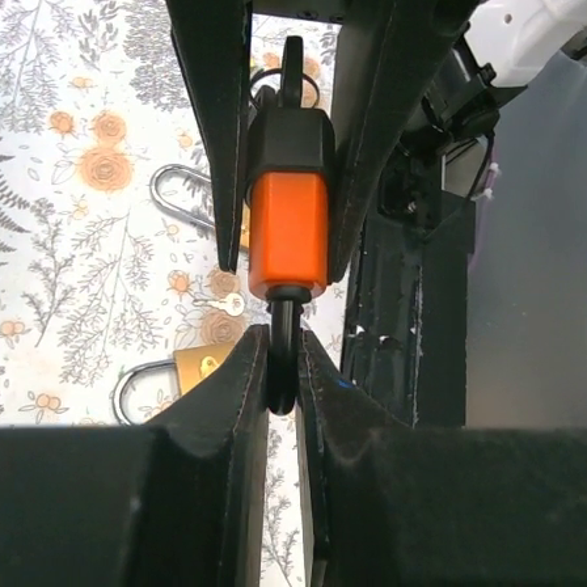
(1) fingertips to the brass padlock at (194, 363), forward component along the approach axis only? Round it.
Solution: Approximately 12 cm
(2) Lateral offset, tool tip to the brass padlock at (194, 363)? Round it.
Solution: 7 cm left
